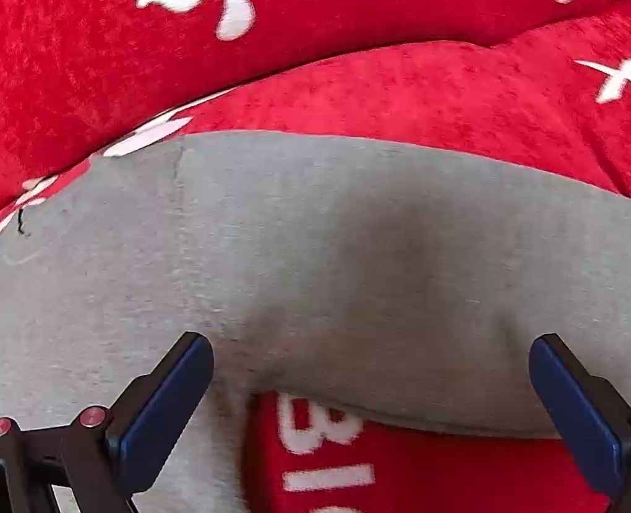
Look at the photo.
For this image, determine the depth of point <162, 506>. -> Estimated at 12.6 centimeters.
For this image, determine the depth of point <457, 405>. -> Estimated at 12.7 centimeters.
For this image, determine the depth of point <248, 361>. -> Estimated at 15.6 centimeters.
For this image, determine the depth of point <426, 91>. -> Estimated at 23.6 centimeters.
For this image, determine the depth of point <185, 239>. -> Estimated at 20.6 centimeters.
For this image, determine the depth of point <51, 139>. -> Estimated at 29.9 centimeters.
